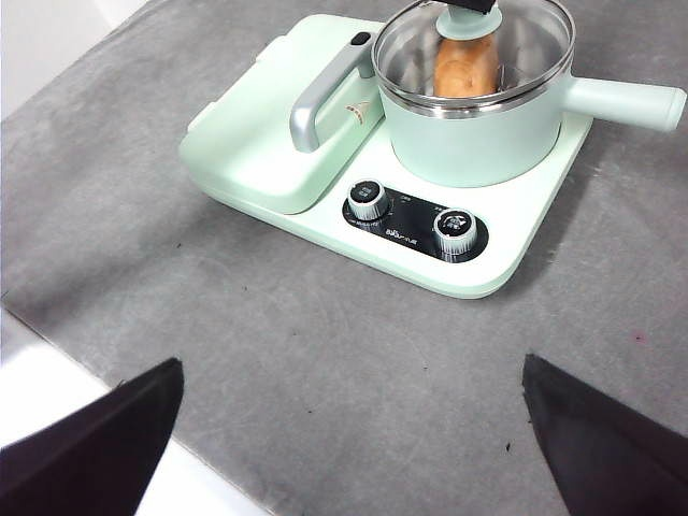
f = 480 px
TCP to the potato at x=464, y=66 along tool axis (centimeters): 31.0
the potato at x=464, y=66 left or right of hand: right
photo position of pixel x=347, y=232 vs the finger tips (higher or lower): higher
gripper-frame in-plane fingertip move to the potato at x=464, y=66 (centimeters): right by 8.9, up by 7.3
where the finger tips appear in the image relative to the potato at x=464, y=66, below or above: below
